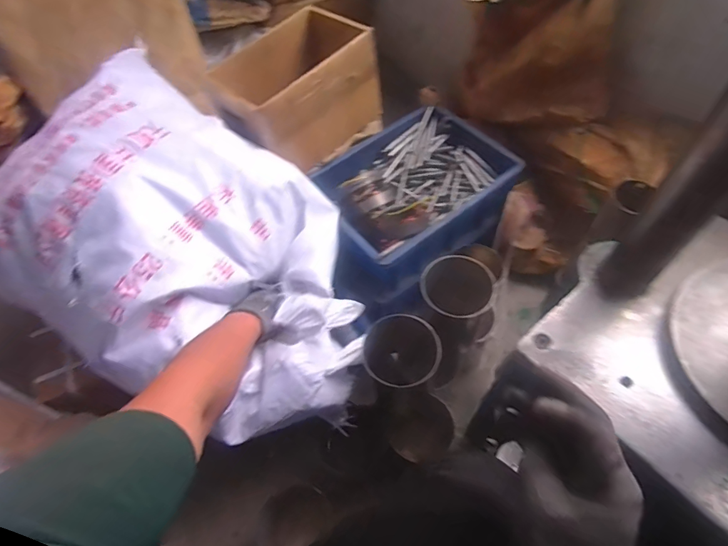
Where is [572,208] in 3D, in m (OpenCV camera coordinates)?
(0.472, -0.147, 1.020)

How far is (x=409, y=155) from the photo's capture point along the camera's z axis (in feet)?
3.494

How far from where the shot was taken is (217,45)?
4.694 feet

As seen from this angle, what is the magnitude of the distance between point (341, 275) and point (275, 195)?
249 millimetres

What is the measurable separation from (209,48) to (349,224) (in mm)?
918

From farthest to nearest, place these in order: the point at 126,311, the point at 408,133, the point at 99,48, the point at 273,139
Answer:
the point at 99,48, the point at 408,133, the point at 273,139, the point at 126,311

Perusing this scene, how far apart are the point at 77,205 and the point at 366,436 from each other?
63.1 centimetres

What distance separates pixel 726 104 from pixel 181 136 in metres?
0.764

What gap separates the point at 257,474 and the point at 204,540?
143 mm

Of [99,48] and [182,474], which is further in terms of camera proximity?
[99,48]

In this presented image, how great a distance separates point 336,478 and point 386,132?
2.515 feet

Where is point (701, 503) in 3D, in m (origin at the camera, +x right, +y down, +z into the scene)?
(0.351, 0.240, 0.469)

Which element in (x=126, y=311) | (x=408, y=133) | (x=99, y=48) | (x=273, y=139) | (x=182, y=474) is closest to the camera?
(x=182, y=474)

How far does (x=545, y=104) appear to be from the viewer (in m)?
1.020

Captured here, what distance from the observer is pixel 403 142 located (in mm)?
1074

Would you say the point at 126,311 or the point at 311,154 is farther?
the point at 311,154

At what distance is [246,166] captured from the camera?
820 millimetres

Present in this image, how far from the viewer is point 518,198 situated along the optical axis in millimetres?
1066

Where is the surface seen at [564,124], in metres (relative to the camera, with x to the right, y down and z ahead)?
(0.448, -0.334, 1.007)

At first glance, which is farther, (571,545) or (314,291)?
(314,291)

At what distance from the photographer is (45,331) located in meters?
0.984

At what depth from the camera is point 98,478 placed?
1.113 ft

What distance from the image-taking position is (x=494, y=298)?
1118mm
